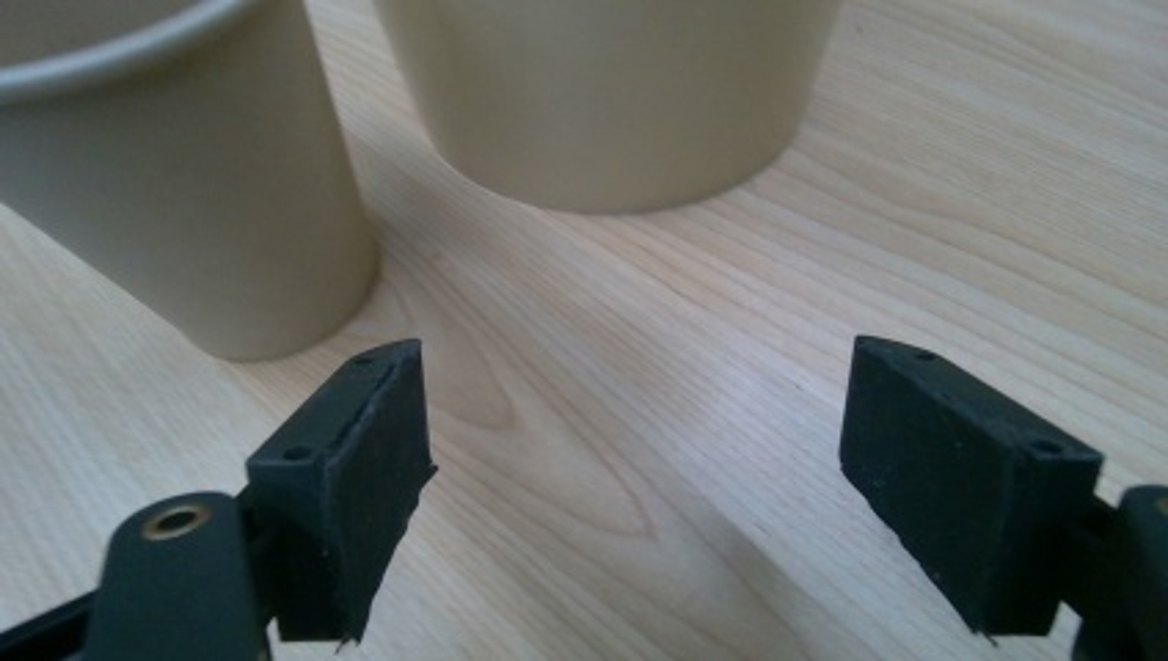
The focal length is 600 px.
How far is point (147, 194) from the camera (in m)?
0.10
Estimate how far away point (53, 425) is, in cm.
14.0
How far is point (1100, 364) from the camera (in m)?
0.14
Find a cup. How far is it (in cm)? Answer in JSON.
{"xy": [607, 103], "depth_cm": 14.3}
